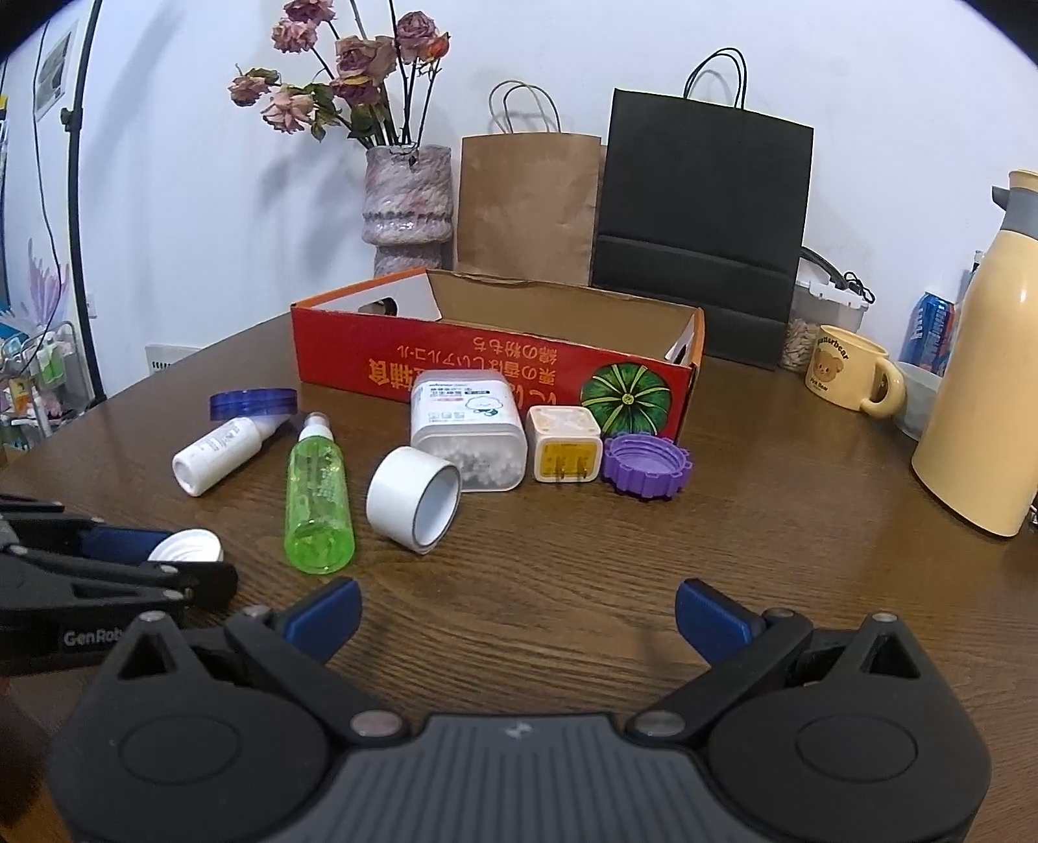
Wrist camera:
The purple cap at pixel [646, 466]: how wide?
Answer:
Looks like 5.2 cm.
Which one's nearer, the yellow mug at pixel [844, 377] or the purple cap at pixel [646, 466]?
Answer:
The purple cap is in front.
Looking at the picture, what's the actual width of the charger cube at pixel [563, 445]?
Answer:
My estimate is 4.1 cm.
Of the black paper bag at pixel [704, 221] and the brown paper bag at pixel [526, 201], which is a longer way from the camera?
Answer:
I think the brown paper bag.
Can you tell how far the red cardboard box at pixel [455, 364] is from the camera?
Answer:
I'd say 33.2 cm.
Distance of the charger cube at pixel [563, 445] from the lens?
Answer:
It's about 27.2 cm away.
